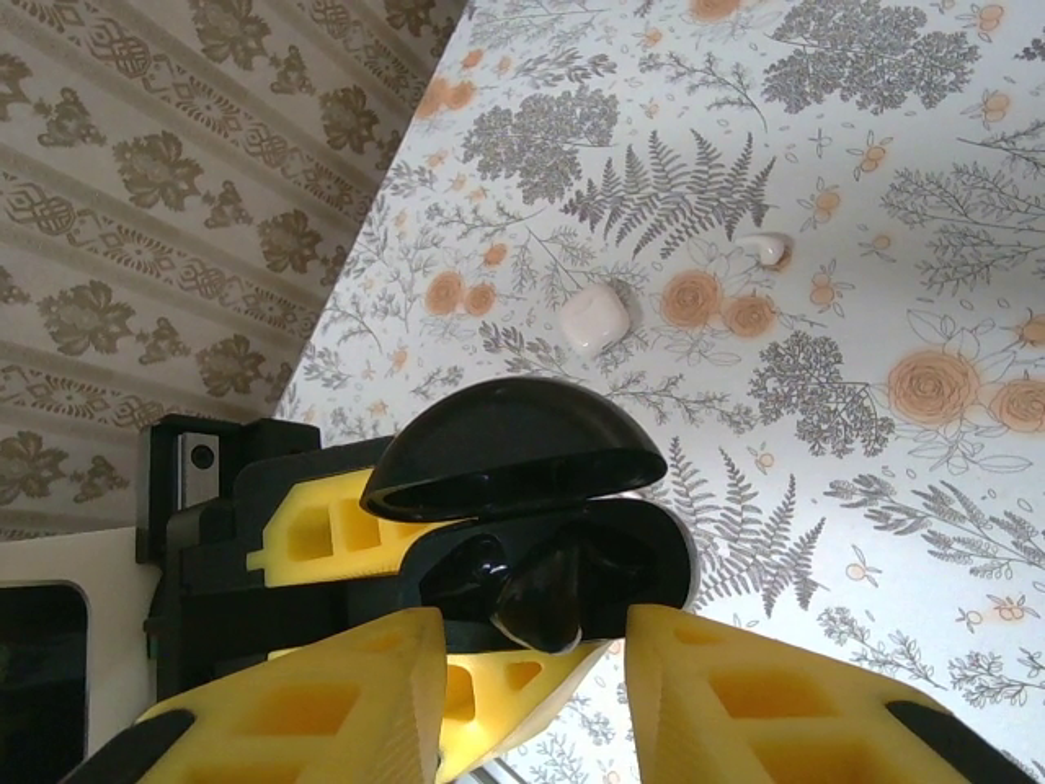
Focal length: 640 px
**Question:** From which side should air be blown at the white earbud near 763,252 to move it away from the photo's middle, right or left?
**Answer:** left

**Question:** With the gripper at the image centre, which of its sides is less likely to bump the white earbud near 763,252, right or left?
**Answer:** left

